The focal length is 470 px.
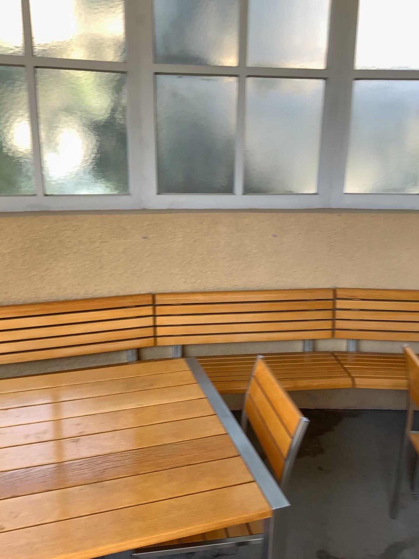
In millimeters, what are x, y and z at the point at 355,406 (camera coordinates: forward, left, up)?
(2961, -936, -845)

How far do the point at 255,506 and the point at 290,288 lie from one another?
175cm

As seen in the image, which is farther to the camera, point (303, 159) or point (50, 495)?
point (303, 159)

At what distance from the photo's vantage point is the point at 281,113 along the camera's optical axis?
8.91 ft

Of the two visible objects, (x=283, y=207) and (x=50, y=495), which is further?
(x=283, y=207)

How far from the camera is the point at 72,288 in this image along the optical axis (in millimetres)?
2564

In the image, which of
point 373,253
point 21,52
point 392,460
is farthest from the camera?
point 373,253

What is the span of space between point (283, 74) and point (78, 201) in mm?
1358

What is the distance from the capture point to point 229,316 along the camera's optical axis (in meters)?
2.72

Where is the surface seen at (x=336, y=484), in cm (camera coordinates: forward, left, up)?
(231, -63, -105)

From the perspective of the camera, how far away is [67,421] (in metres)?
1.51

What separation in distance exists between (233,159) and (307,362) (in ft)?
4.10

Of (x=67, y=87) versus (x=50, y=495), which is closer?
(x=50, y=495)

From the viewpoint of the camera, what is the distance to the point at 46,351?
250 cm

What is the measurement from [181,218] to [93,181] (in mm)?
540

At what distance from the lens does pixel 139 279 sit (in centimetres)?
266

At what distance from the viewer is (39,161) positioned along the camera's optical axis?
8.25 ft

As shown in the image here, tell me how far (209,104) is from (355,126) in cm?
88

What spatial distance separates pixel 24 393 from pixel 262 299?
57.7 inches

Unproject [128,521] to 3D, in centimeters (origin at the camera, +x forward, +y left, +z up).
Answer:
(112, 19, -60)

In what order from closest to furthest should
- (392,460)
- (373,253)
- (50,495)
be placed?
(50,495) < (392,460) < (373,253)

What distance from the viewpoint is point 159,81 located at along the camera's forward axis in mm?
2592

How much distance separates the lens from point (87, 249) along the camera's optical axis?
254 cm
